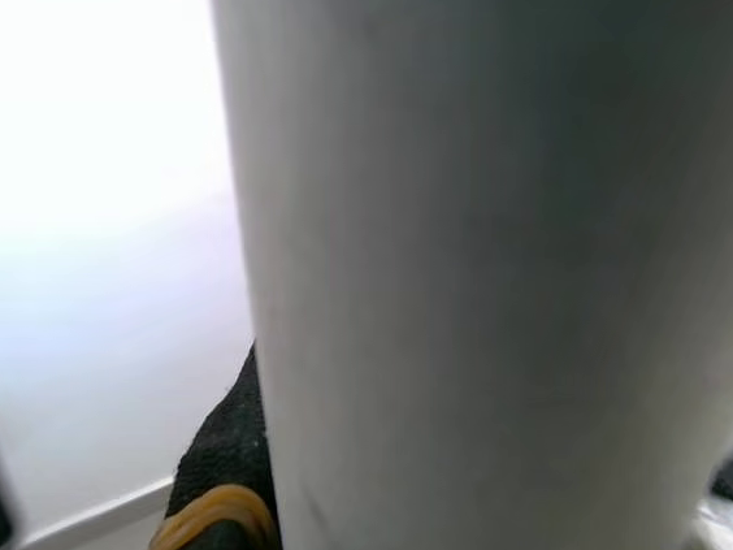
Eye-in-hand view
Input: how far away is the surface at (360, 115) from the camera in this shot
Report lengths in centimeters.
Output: ~4.7 cm
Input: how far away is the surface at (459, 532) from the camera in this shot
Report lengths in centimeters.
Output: ~6.1 cm
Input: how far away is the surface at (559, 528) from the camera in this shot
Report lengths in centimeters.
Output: ~6.1 cm
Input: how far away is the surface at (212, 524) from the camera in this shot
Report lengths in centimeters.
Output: ~6.3 cm
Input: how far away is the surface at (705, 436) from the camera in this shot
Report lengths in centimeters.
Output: ~6.2 cm
